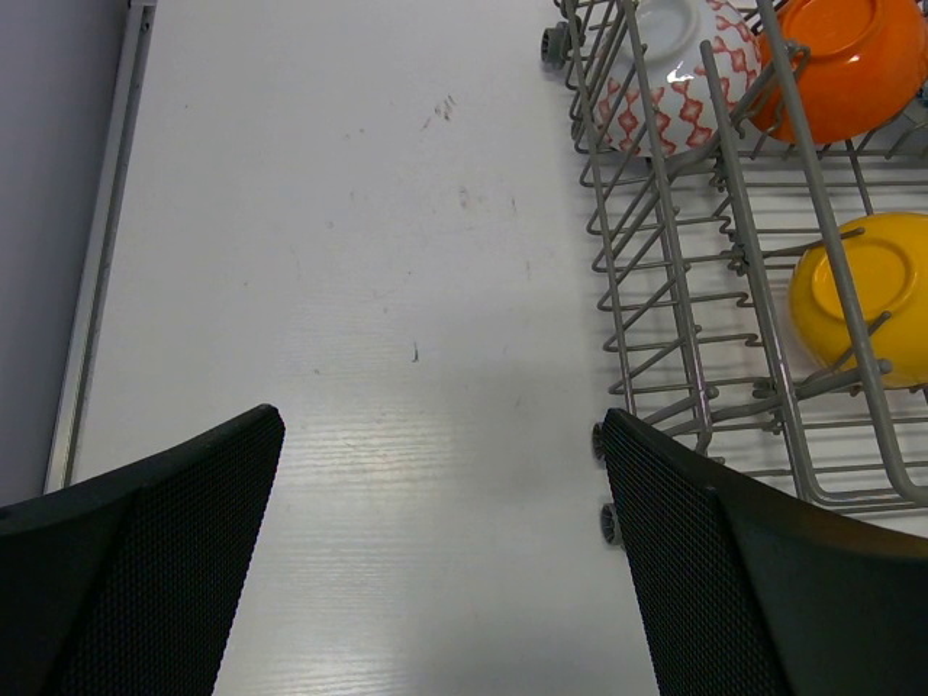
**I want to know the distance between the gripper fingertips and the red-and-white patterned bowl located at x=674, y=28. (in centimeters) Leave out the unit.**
33.3

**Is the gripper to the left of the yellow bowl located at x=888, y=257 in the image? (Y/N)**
Y

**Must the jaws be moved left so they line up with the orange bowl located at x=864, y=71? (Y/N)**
N

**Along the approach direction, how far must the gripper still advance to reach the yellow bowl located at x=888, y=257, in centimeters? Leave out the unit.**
16.6

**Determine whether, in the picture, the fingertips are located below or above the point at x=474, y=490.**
above

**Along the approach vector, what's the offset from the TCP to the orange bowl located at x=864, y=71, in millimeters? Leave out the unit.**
291

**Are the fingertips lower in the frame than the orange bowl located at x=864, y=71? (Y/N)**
Y

